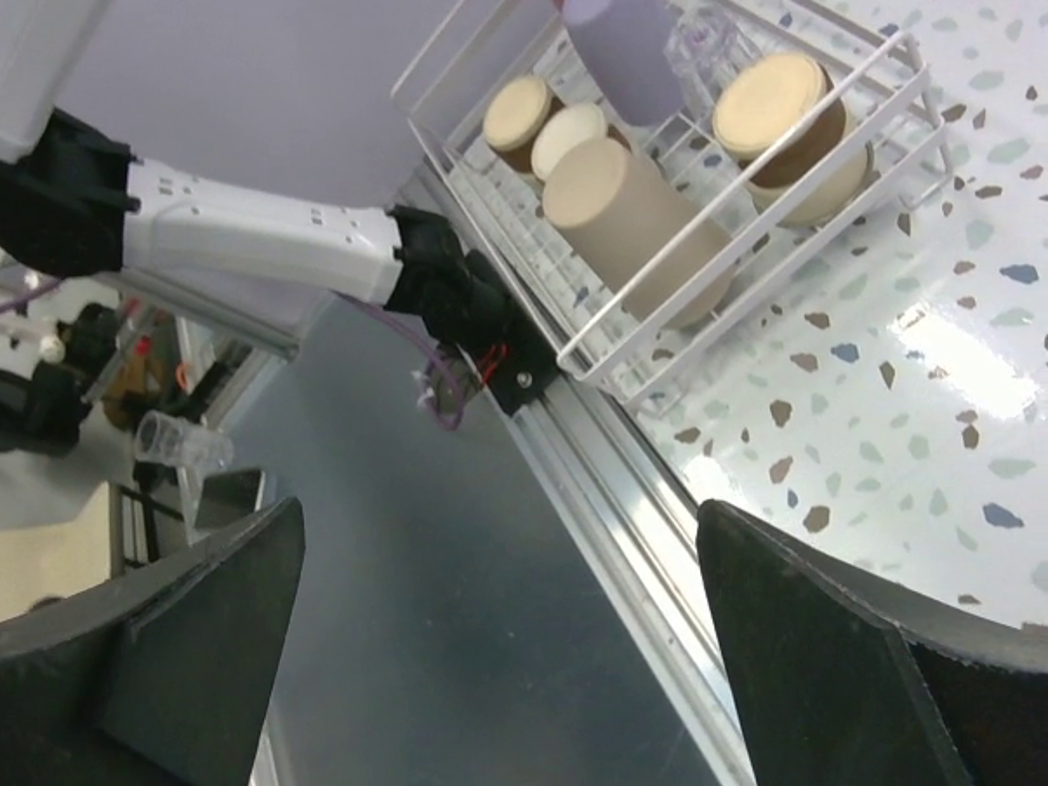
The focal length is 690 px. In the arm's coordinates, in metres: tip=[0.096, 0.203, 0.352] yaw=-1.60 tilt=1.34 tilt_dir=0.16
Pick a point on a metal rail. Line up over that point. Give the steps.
Metal rail: at (631, 505)
Spot straight below the gripper: (880, 634)
Gap right in the picture ≈ -0.153 m
Gap up in the picture ≈ 0.107 m
Picture right, in the arm's axes = (cos(yaw), sin(yaw)) = (cos(-1.60), sin(-1.60)) = (-0.029, -1.000)
Picture up, in the arm's axes = (-sin(yaw), cos(yaw)) = (1.000, -0.029)
Move = gap right × picture right + gap up × picture up = -0.153 × (-0.029, -1.000) + 0.107 × (1.000, -0.029) = (0.111, 0.150) m
Target = tip + move = (0.096, 0.203) + (0.111, 0.150) = (0.207, 0.353) m
Distance to move = √(0.111² + 0.150²) = 0.187 m
Lined up before the move (within 0.02 m)? 0.187 ≥ 0.02, so no
